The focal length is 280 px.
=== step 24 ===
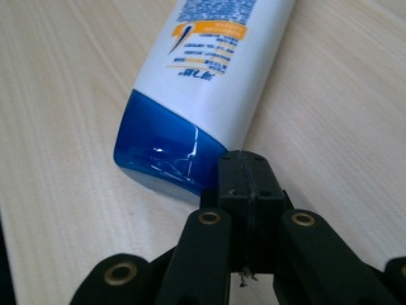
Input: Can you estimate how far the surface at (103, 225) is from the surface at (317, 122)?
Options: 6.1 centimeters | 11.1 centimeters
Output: 11.1 centimeters
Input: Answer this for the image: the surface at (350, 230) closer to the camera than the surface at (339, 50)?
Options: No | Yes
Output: Yes
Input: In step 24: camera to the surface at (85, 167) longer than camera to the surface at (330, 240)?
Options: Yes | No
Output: Yes
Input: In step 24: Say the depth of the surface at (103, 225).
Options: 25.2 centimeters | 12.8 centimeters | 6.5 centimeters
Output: 12.8 centimeters
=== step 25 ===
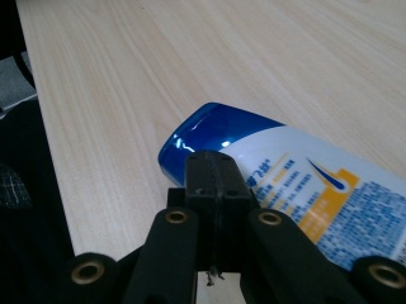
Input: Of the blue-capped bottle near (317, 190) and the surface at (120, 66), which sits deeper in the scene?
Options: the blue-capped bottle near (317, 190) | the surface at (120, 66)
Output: the surface at (120, 66)
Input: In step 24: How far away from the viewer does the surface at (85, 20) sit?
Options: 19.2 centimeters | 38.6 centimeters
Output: 19.2 centimeters
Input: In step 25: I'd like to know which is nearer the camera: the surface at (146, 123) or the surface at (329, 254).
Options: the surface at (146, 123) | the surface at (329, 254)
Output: the surface at (329, 254)
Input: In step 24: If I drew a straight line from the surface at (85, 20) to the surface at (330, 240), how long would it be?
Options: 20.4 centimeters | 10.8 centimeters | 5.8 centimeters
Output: 20.4 centimeters
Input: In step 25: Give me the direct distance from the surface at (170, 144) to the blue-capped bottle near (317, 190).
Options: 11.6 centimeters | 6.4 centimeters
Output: 6.4 centimeters
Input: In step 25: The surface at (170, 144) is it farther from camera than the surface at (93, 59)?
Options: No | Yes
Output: No
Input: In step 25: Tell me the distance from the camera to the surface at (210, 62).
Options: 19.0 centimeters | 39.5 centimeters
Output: 19.0 centimeters
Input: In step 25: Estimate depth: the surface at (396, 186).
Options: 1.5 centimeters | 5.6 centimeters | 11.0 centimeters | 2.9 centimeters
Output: 11.0 centimeters
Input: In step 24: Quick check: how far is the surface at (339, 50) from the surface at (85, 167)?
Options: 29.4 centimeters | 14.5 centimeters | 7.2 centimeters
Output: 14.5 centimeters
